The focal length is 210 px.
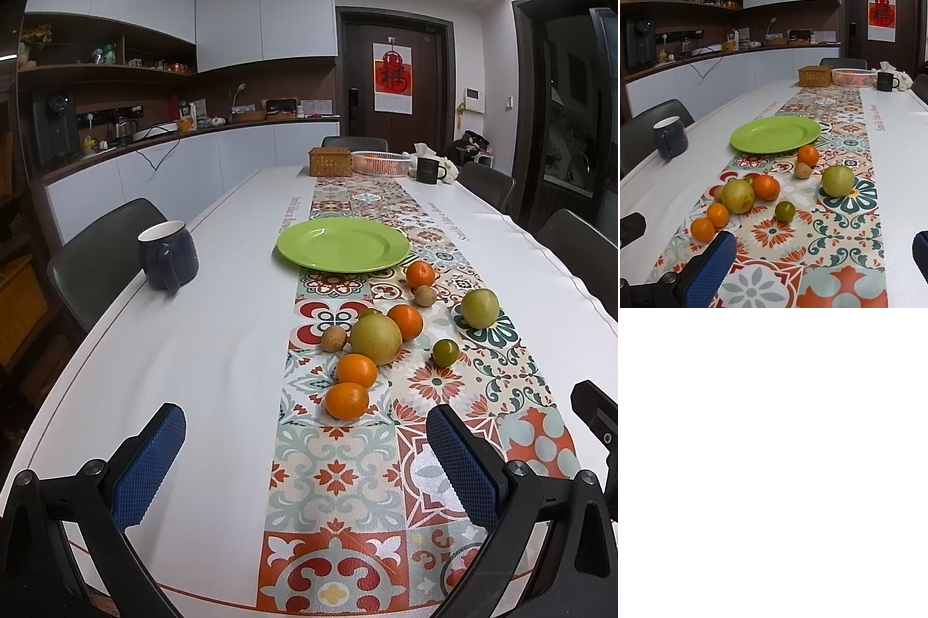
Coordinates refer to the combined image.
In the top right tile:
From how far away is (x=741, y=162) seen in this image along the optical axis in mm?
444

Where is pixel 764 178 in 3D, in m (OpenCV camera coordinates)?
(-0.014, 0.036, 0.314)

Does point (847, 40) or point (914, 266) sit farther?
point (847, 40)

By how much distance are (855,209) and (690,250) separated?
9.49 inches

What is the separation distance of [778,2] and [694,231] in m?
2.27

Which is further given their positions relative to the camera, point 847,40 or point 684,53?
point 847,40

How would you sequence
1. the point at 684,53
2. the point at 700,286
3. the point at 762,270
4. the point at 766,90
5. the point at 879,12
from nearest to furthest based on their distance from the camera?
the point at 700,286 → the point at 762,270 → the point at 766,90 → the point at 684,53 → the point at 879,12

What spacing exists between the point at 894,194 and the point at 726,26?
104.27 inches

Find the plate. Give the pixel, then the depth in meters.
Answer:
(775,134), 0.536 meters

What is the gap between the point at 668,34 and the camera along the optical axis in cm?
144.8

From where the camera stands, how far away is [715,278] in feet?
0.28

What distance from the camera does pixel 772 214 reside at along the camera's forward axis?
29.8 centimetres

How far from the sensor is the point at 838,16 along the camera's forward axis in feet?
6.33

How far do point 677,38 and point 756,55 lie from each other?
2.961 feet

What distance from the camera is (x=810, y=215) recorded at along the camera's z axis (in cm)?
28.6

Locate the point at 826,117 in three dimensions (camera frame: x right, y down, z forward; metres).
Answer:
(0.156, -0.111, 0.627)

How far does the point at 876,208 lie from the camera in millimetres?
274

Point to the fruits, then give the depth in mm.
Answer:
(738, 195), 288 mm

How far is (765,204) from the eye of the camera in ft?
1.05
